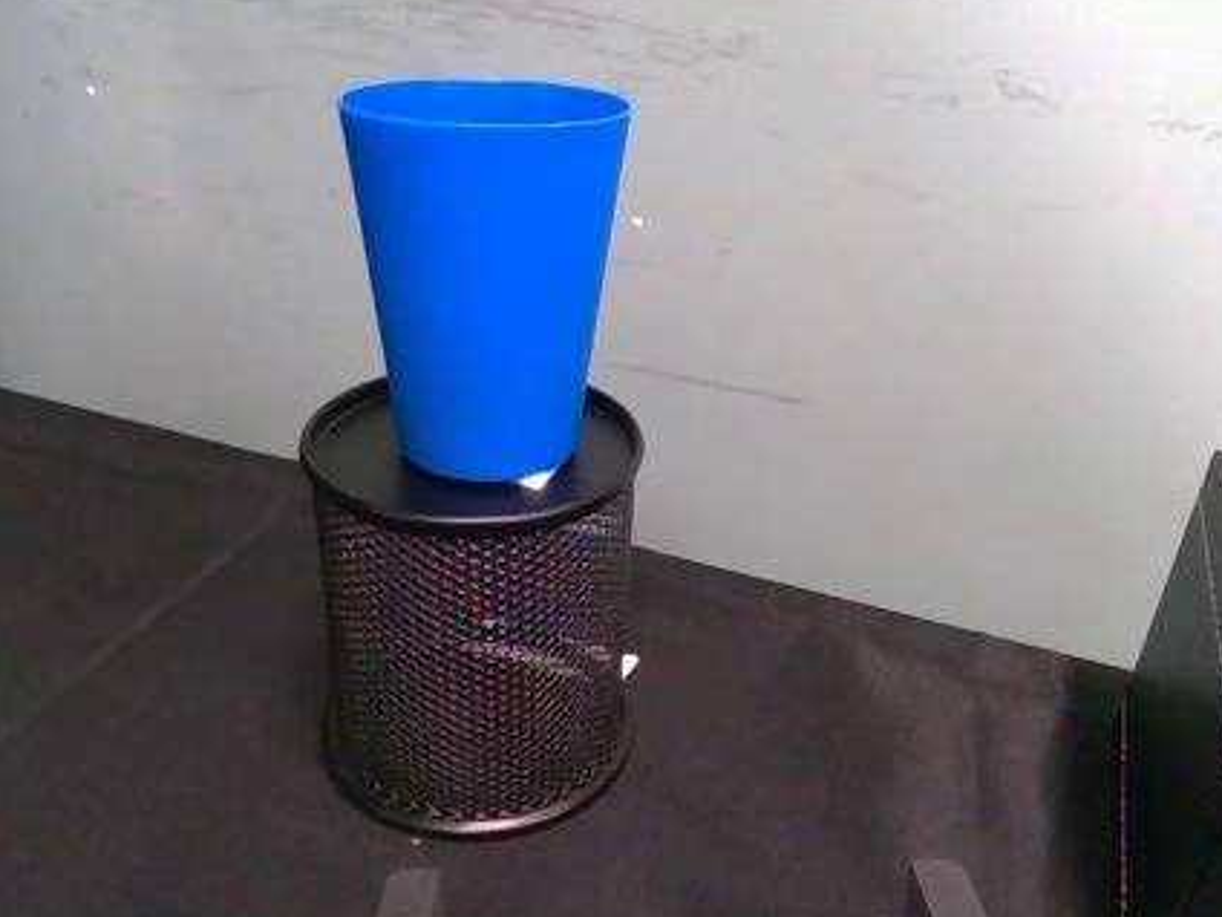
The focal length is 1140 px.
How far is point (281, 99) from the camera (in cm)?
70.4
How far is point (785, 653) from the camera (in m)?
0.371
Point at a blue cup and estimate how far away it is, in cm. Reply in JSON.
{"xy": [482, 180], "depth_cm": 22.1}
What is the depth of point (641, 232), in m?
0.645
